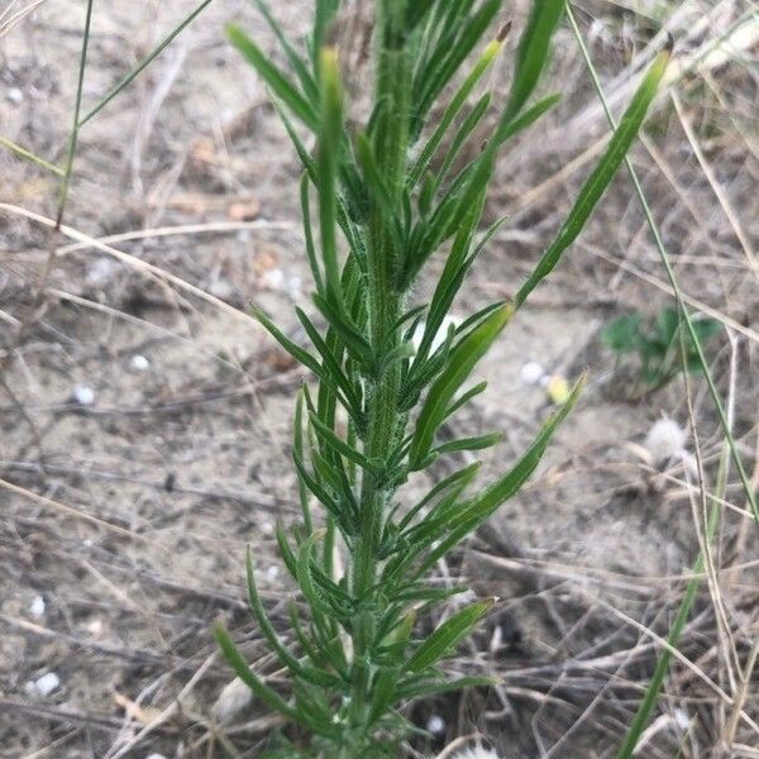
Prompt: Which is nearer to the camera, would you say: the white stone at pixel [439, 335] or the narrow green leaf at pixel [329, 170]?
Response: The narrow green leaf

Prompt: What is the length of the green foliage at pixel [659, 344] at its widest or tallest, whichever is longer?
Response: 4.6 cm

